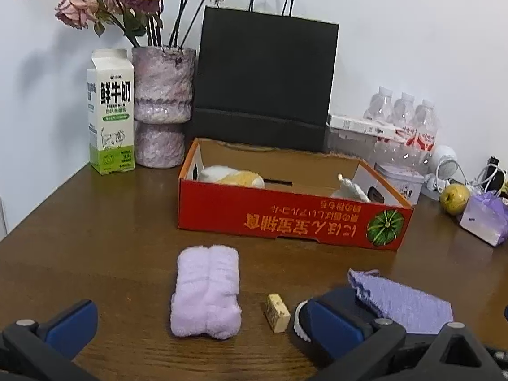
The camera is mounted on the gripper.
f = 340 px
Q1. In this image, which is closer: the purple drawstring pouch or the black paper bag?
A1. purple drawstring pouch

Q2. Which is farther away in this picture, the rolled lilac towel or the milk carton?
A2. milk carton

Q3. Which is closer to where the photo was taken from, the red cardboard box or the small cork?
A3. small cork

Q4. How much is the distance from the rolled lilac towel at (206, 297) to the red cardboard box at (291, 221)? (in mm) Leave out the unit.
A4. 209

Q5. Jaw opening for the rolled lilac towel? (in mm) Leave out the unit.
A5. 53

